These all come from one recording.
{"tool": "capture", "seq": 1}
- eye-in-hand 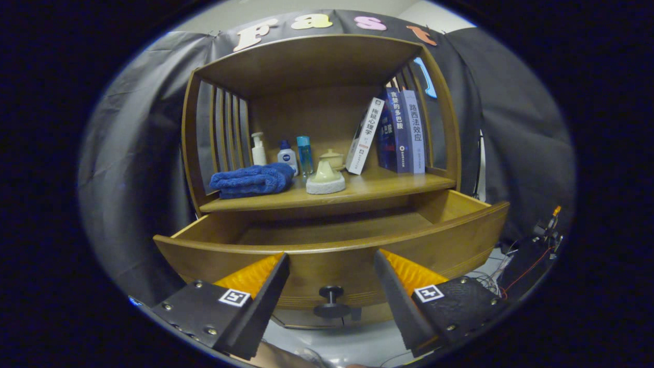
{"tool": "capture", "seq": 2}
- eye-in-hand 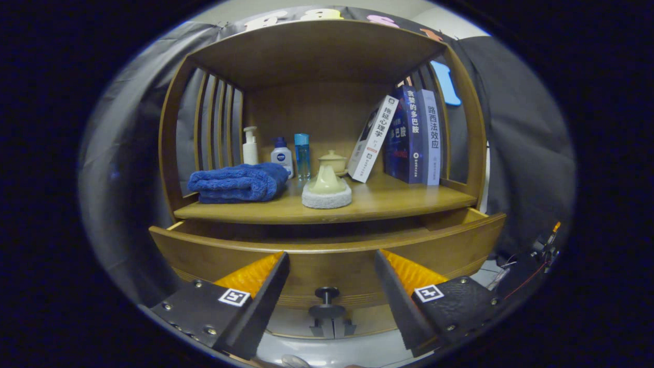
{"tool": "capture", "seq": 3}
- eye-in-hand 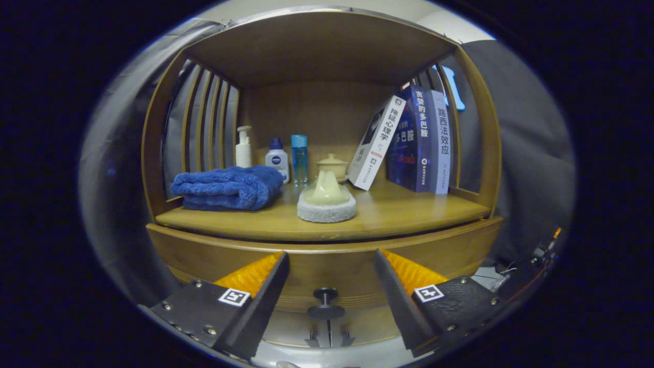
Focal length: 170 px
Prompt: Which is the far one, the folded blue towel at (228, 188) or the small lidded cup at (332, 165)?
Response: small lidded cup

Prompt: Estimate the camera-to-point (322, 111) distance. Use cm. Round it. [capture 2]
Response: 51

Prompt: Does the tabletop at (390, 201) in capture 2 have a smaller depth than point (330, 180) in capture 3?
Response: No.

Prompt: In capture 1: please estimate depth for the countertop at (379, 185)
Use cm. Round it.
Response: 32

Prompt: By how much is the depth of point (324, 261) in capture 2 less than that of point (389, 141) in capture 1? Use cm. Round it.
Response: 29

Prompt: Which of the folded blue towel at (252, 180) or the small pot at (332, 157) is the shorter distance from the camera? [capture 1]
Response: folded blue towel

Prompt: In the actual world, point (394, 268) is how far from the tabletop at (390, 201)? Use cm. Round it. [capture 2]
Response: 16

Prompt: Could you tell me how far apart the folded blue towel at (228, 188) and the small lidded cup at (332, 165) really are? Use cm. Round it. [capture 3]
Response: 25

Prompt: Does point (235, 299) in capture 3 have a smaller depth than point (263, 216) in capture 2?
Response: Yes.

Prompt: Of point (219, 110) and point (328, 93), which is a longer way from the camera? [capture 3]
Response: point (328, 93)

